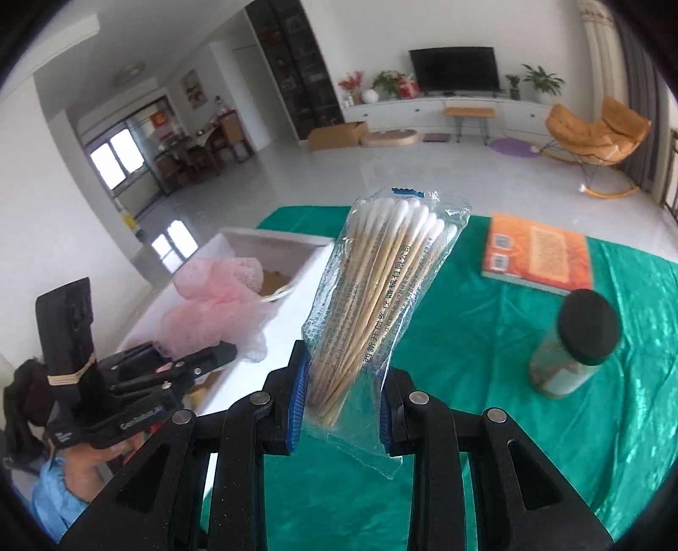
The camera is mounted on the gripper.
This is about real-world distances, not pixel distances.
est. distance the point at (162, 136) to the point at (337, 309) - 5.67 metres
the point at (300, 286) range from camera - 0.33 metres
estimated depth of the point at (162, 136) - 3.69 metres
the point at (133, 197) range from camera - 3.61 metres
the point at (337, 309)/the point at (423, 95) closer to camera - The point at (337, 309)
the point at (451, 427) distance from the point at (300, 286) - 0.28 metres
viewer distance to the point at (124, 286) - 1.67 metres
